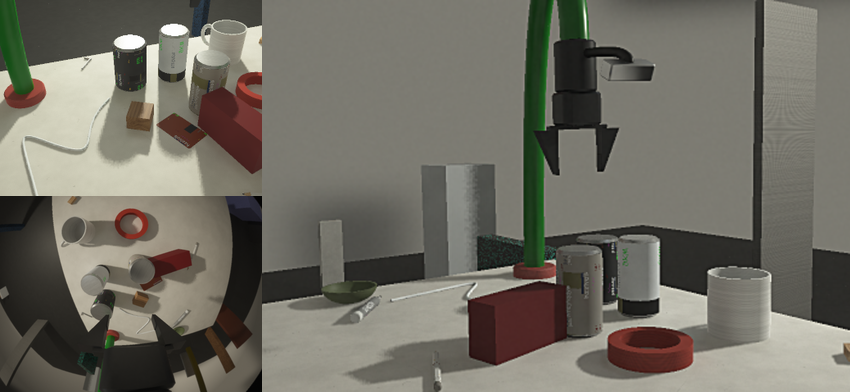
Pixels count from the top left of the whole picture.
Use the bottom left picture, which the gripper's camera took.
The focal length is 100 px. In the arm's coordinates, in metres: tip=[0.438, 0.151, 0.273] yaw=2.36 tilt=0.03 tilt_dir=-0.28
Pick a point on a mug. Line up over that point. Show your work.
Mug: pixel (76, 231)
Where the gripper would land: (128, 275)
Error right in the picture ≈ -0.188 m
Error up in the picture ≈ 0.177 m
Picture right, in the arm's axes = (cos(yaw), sin(yaw)) = (cos(2.36), sin(2.36)) = (-0.710, 0.704)
Picture up, in the arm's axes = (-sin(yaw), cos(yaw)) = (-0.704, -0.710)
Move = error right × picture right + error up × picture up = -0.188 × (-0.710, 0.704) + 0.177 × (-0.704, -0.710) = (0.009, -0.258) m
Goal = tip + move = (0.438, 0.151) + (0.009, -0.258) = (0.447, -0.107) m
Distance to move = √(0.009² + (-0.258)²) = 0.258 m
Lined up before the move (within 0.02 m)? 0.258 ≥ 0.02, so no
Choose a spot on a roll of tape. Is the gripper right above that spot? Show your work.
Roll of tape: pixel (133, 213)
Where the gripper would land: (128, 275)
Error right in the picture ≈ 0.014 m
Error up in the picture ≈ 0.225 m
Picture right, in the arm's axes = (cos(yaw), sin(yaw)) = (cos(2.36), sin(2.36)) = (-0.710, 0.704)
Picture up, in the arm's axes = (-sin(yaw), cos(yaw)) = (-0.704, -0.710)
Move = error right × picture right + error up × picture up = 0.014 × (-0.710, 0.704) + 0.225 × (-0.704, -0.710) = (-0.168, -0.150) m
Goal = tip + move = (0.438, 0.151) + (-0.168, -0.150) = (0.270, 0.001) m
Distance to move = √((-0.168)² + (-0.150)²) = 0.225 m
Lined up (within 0.02 m)? 0.225 ≥ 0.02, so no
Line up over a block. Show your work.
Block: pixel (140, 299)
Where the gripper would land: (128, 275)
Error right in the picture ≈ 0.045 m
Error up in the picture ≈ -0.081 m
Picture right, in the arm's axes = (cos(yaw), sin(yaw)) = (cos(2.36), sin(2.36)) = (-0.710, 0.704)
Picture up, in the arm's axes = (-sin(yaw), cos(yaw)) = (-0.704, -0.710)
Move = error right × picture right + error up × picture up = 0.045 × (-0.710, 0.704) + (-0.081) × (-0.704, -0.710) = (0.025, 0.089) m
Goal = tip + move = (0.438, 0.151) + (0.025, 0.089) = (0.463, 0.240) m
Distance to move = √(0.025² + 0.089²) = 0.092 m
Lined up before the move (within 0.02 m)? 0.092 ≥ 0.02, so no
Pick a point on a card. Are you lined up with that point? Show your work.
Card: pixel (151, 283)
Where the gripper would land: (128, 275)
Error right in the picture ≈ 0.090 m
Error up in the picture ≈ -0.027 m
Picture right, in the arm's axes = (cos(yaw), sin(yaw)) = (cos(2.36), sin(2.36)) = (-0.710, 0.704)
Picture up, in the arm's axes = (-sin(yaw), cos(yaw)) = (-0.704, -0.710)
Move = error right × picture right + error up × picture up = 0.090 × (-0.710, 0.704) + (-0.027) × (-0.704, -0.710) = (-0.045, 0.083) m
Goal = tip + move = (0.438, 0.151) + (-0.045, 0.083) = (0.393, 0.234) m
Distance to move = √((-0.045)² + 0.083²) = 0.094 m
Lined up (within 0.02 m)? 0.094 ≥ 0.02, so no
